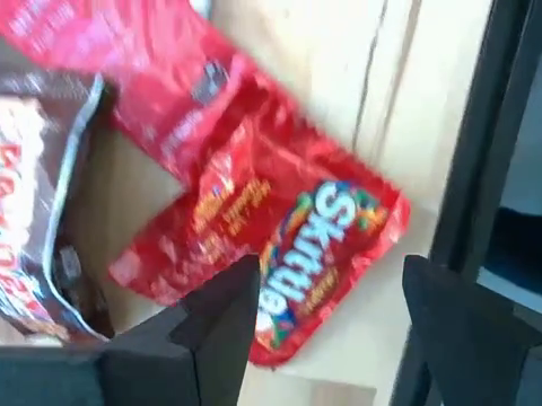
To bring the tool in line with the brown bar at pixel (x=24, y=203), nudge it left.
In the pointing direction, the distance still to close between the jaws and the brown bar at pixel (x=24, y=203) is 8mm.
